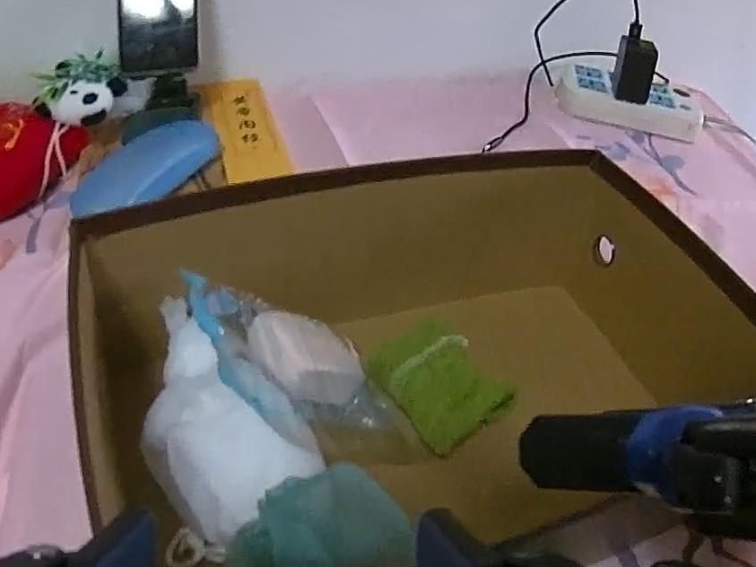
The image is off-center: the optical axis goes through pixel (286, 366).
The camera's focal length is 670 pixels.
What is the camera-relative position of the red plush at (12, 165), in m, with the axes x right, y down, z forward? (-0.246, -0.164, 0.518)
